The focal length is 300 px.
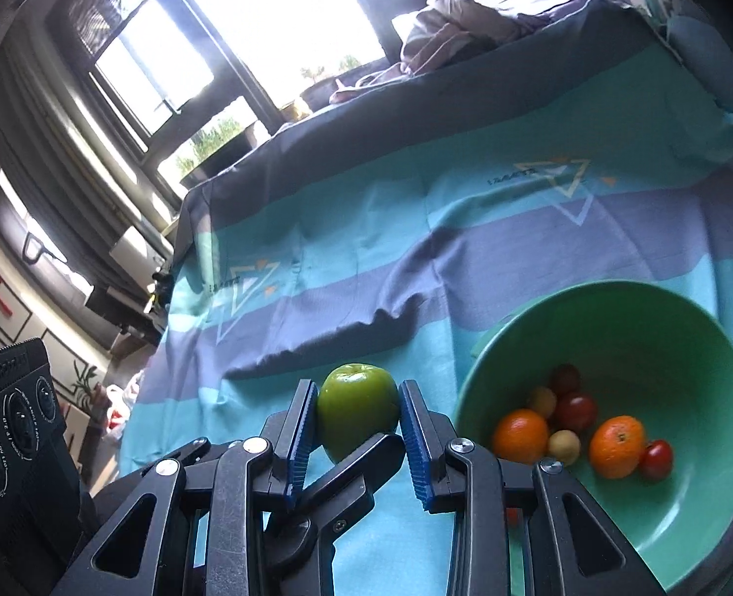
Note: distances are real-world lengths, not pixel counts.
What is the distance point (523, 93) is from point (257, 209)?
57.8 centimetres

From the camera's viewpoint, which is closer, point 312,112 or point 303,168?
point 303,168

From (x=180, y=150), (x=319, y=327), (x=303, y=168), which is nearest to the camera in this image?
(x=319, y=327)

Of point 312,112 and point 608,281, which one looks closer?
point 608,281

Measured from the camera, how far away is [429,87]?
18.01 inches

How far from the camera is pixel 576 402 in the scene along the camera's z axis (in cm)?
16.5

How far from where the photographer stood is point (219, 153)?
1175mm

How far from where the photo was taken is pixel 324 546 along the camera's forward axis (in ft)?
0.200

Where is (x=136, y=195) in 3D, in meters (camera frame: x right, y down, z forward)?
(-1.040, -0.480, 1.031)

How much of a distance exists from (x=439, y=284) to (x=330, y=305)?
16.4cm

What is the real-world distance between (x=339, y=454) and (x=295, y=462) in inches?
1.39

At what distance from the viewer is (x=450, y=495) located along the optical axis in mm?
64

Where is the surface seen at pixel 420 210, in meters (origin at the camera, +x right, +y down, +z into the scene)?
(0.086, -0.140, 0.467)

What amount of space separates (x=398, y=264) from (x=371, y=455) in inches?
11.25

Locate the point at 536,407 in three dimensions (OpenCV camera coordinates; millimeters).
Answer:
(123, 77, 184)

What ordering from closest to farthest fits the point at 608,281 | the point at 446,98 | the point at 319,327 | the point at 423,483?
the point at 423,483, the point at 608,281, the point at 319,327, the point at 446,98

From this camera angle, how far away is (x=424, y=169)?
499 millimetres

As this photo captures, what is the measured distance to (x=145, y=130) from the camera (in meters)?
0.990

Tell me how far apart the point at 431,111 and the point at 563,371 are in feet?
1.611

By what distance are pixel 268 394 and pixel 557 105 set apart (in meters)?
0.652

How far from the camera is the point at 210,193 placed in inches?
25.05

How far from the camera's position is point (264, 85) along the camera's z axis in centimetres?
96.8

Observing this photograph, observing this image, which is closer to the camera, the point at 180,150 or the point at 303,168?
the point at 303,168
